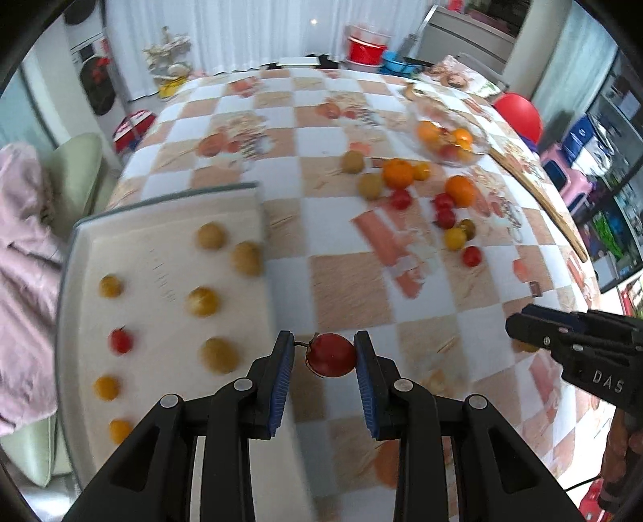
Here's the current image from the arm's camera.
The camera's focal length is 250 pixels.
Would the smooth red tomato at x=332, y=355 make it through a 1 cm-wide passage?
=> no
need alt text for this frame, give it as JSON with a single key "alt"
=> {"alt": "Black gripper holding a small red tomato above a checkered table, with a tray and scattered small round fruits"}
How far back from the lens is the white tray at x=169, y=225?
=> roughly 20.3 cm
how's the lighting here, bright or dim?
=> bright, daylight-looking
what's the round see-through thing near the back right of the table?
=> It's a clear bowl with orange and red fruits in it.
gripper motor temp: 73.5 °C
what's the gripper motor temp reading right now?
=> 73.5 °C
